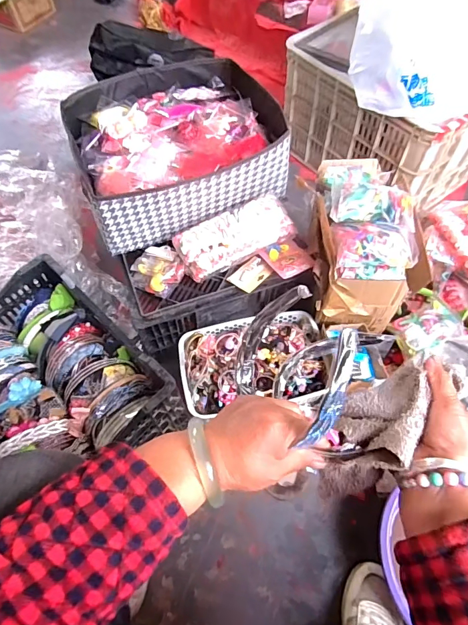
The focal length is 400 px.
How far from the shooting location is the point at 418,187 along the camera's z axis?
103.0cm

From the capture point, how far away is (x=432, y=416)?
1.129 ft

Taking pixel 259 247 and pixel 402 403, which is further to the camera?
pixel 259 247

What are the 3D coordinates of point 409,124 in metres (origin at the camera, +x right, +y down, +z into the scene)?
(0.388, -0.416, 0.906)

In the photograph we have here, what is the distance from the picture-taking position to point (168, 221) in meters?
0.789

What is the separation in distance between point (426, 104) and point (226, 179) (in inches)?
19.88

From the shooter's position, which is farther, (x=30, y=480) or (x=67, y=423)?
(x=67, y=423)

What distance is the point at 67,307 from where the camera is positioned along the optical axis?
31.85 inches

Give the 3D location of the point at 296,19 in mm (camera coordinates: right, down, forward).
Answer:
(217, -1025, 1421)

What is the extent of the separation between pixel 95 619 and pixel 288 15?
67.99 inches

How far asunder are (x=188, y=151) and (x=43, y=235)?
1.340 ft

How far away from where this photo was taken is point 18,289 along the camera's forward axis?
2.572 feet

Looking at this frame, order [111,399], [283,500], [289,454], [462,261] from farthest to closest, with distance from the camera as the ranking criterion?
1. [462,261]
2. [283,500]
3. [111,399]
4. [289,454]

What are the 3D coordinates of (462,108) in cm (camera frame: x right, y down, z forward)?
(51.1, -45.7, 91.9)

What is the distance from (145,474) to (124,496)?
21 millimetres

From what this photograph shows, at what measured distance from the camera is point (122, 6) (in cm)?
193.5

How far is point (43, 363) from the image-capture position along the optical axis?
2.447 feet

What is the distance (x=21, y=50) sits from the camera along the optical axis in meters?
1.787

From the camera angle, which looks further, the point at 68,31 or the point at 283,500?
the point at 68,31

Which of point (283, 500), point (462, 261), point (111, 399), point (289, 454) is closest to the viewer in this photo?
point (289, 454)

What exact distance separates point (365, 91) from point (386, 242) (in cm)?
36.0

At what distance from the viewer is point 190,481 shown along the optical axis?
1.045 ft

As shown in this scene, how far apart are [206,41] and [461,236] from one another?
136.8 centimetres
